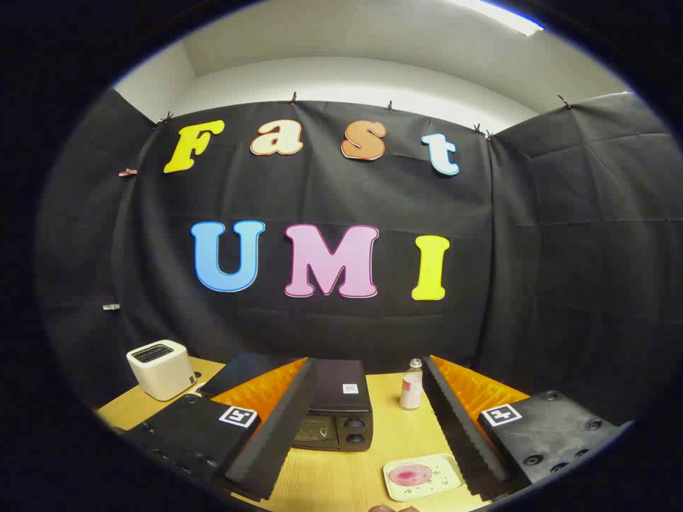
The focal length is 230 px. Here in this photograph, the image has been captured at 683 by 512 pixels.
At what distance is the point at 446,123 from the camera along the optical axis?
3.316ft

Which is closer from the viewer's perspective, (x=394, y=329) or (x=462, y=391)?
(x=462, y=391)

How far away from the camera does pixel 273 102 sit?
907 millimetres

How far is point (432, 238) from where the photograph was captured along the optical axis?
931 mm

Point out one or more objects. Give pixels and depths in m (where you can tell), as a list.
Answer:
- small bottle (411, 384): 0.495 m
- toaster oven (334, 412): 0.299 m
- small cream tray (421, 476)
- white toaster (161, 368)
- wooden tabletop (334, 476)

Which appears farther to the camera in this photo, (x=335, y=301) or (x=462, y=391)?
(x=335, y=301)

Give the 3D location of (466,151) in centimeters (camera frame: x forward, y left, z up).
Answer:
(100.2, -64.4, 65.6)

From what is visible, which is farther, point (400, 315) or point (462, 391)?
point (400, 315)

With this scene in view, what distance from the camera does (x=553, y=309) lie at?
2.016ft

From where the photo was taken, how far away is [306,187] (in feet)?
2.941

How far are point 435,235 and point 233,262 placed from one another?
842 mm

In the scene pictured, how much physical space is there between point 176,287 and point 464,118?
6.047 feet

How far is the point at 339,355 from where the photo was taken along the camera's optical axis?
859 millimetres

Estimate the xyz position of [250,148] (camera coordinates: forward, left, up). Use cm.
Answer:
(88.7, 42.4, 55.2)

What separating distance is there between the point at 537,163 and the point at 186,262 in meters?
1.664

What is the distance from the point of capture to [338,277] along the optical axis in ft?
2.909

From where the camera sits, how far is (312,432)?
29.9 cm

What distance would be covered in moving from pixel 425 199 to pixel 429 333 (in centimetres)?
67.5
